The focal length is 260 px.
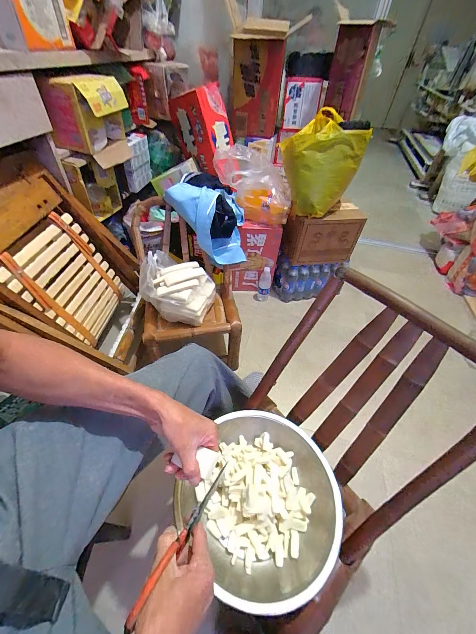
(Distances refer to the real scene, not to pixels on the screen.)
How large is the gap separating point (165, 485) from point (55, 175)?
45.02 inches

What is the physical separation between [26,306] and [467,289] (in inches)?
84.09

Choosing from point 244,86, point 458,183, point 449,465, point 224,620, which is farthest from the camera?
point 458,183

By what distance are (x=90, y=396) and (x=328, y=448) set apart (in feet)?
1.740

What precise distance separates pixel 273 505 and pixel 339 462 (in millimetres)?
180

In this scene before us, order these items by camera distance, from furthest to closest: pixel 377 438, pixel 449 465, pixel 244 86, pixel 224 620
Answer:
pixel 244 86
pixel 224 620
pixel 377 438
pixel 449 465

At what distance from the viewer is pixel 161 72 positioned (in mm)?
1248

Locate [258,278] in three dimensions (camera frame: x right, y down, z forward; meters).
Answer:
(0.111, -0.209, 1.406)

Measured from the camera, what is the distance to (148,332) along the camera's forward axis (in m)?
0.942

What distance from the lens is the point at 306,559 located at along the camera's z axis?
0.507 metres

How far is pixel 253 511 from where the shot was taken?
507 mm

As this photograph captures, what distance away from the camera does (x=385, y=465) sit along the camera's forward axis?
0.915 m

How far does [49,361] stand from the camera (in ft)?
1.259

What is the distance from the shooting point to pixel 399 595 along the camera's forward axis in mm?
672

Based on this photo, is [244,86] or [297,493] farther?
[244,86]

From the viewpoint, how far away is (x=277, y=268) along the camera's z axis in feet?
4.638

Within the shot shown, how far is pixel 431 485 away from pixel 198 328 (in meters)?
0.743

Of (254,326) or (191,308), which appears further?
(254,326)

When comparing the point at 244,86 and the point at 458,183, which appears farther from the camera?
the point at 458,183

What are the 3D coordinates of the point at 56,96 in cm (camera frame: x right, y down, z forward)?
(-59.9, -73.2, 85.8)

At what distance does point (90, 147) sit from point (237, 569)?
4.407 feet

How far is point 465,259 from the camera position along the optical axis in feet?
4.961

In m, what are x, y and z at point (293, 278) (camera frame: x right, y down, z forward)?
(0.293, -0.200, 1.358)
